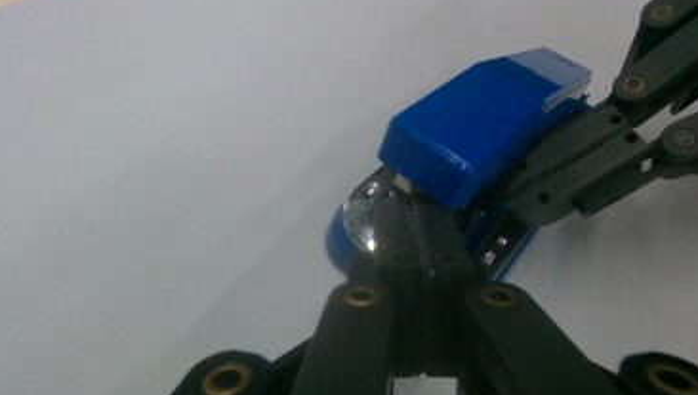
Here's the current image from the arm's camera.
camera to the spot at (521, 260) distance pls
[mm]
145 mm
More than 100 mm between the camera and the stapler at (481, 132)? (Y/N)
N
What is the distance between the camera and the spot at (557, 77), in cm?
10.9 cm
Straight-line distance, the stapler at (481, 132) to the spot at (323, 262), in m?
0.075 m
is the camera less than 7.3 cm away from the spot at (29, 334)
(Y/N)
N
